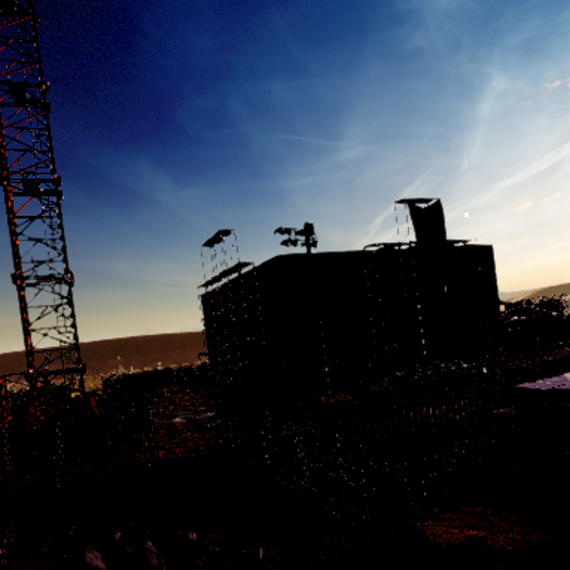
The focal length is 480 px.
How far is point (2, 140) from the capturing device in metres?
27.4

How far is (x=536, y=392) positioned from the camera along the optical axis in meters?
12.4

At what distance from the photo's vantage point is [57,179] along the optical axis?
26.5 meters

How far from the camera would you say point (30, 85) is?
2671cm

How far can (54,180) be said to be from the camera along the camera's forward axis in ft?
93.7

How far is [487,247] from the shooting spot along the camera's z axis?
48964mm

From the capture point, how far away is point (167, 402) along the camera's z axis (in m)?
46.1
